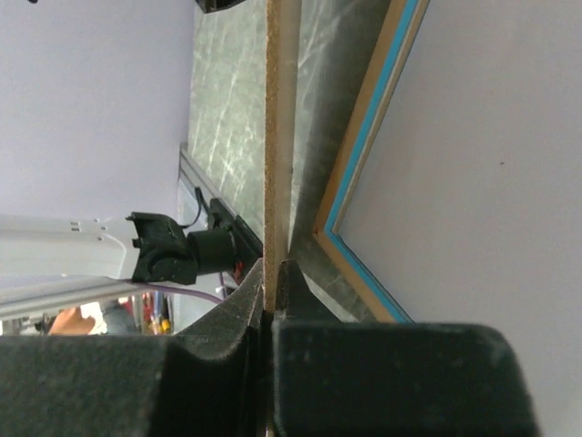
For this image, determine the depth of the point at (355, 362). Answer in inches. Digits only. 1.2
What is the distance between the camera and the point at (477, 299)? Answer in inches. Digits only. 9.8
Work out how far the point at (553, 348) is from the camera's viewpoint. Answer in inches. Digits only. 8.3
Is it the point at (180, 73) or the point at (373, 118) that's farther from the camera? point at (180, 73)
